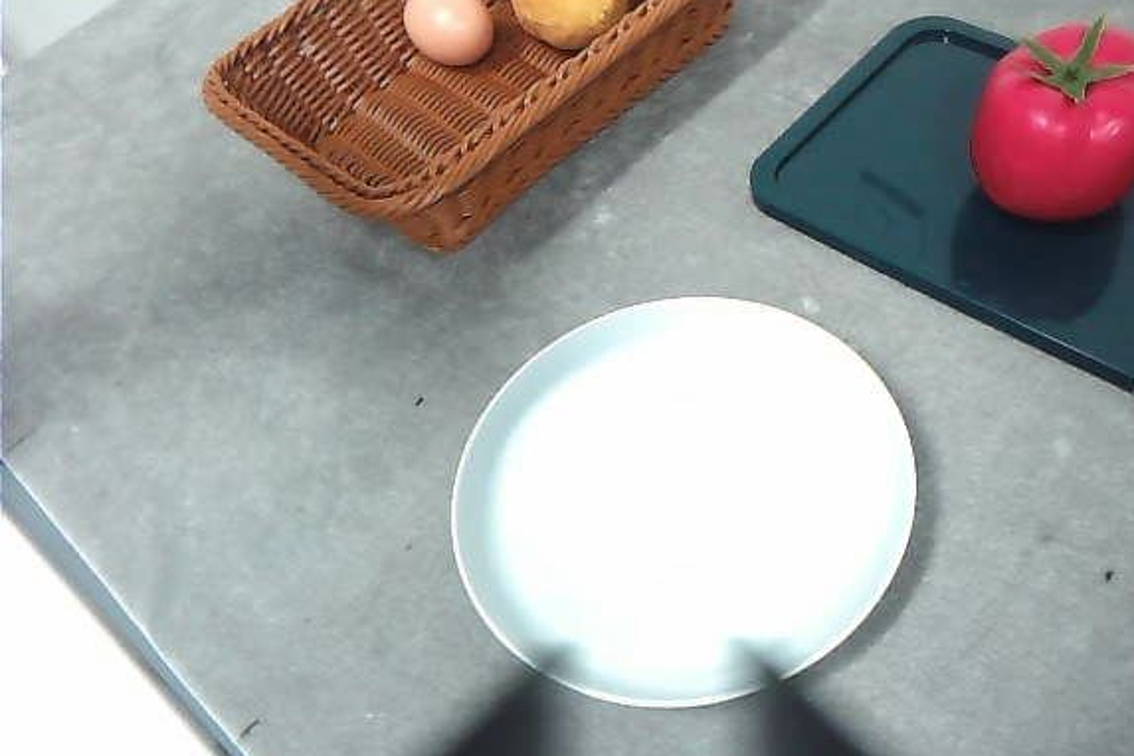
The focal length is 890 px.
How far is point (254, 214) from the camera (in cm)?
52.0
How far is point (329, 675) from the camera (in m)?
0.359
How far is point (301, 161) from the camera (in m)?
0.434
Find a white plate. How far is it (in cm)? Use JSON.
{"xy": [683, 485], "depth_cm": 37.2}
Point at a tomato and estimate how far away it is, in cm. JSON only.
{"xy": [1065, 129], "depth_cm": 35.8}
